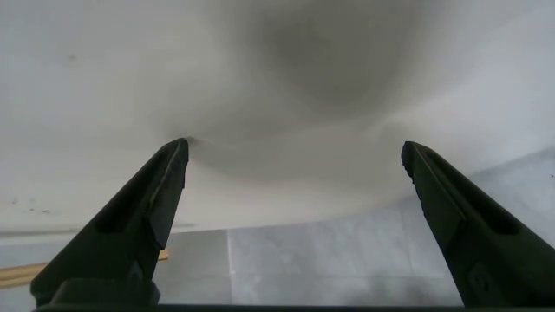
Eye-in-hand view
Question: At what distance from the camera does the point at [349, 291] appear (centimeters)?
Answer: 69.9 centimetres

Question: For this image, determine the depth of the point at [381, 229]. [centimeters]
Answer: 67.9 centimetres

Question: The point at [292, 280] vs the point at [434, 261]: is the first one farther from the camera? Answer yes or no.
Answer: yes

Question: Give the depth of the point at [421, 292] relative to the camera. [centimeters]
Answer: 60.5 centimetres

